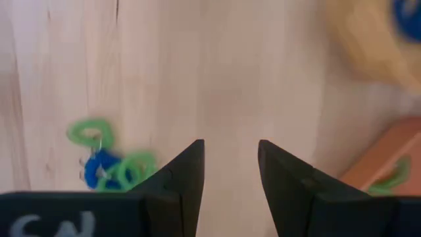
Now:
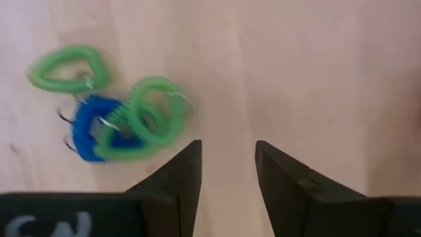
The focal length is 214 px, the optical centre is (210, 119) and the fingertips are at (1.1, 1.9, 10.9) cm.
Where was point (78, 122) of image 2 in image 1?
[89, 167]
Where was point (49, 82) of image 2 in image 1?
[78, 138]
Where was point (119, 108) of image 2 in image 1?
[114, 165]
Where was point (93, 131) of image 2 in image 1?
[97, 174]
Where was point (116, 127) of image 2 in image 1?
[109, 177]
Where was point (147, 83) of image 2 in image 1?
[134, 155]
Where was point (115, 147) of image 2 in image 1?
[107, 188]
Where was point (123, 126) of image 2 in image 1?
[114, 176]
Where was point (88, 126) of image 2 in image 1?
[95, 170]
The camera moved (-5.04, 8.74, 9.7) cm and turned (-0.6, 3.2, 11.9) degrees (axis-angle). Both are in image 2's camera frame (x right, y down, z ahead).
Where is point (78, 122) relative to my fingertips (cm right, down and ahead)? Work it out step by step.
In image 1: (89, 167)
Lens distortion: small
Without the rotation = (89, 167) rotated by (0.6, -3.2, -11.9) degrees = (86, 192)
Disparity in y = 192 − 122 = 70 px
Pixels from centre = 192 − 119 = 73 px
Depth = (focal length × move down − pixels from centre × move ahead) / disparity = (214 × 8.74 − 73 × 9.7) / 70 = (1870.36 − 708.1) / 70 = 1162.26 / 70 = 16.6 cm
Right of the camera = (x − centre x) × depth / focal length = (78 − 210) × 16.6 / 214 = -10.2 cm
Down from the camera = (y − centre y) × depth / focal length = (122 − 119) × 16.6 / 214 = 0.2 cm
Offset = (right, down, depth) − fingertips = (-10.2, 0.2, 16.6) − (1.1, 1.9, 10.9) = (-11.3, -1.7, 5.7) cm
Would closing now pinch that exact spot? no
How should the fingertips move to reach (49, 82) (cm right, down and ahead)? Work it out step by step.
In image 1: (78, 138)
Lens distortion: small
Without the rotation = (78, 138) rotated by (0.6, -3.2, -11.9) degrees = (68, 165)
Disparity in y = 165 − 82 = 83 px
Pixels from centre = 165 − 119 = 46 px
Depth = (focal length × move down − pixels from centre × move ahead) / disparity = (214 × 8.74 − 46 × 9.7) / 83 = (1870.36 − 446.2) / 83 = 1424.16 / 83 = 17.2 cm
Right of the camera = (x − centre x) × depth / focal length = (49 − 210) × 17.2 / 214 = -12.9 cm
Down from the camera = (y − centre y) × depth / focal length = (82 − 119) × 17.2 / 214 = -3.0 cm
Offset = (right, down, depth) − fingertips = (-12.9, -3.0, 17.2) − (1.1, 1.9, 10.9) = (-14.0, -4.9, 6.3) cm
Would closing now pinch that exact spot? no
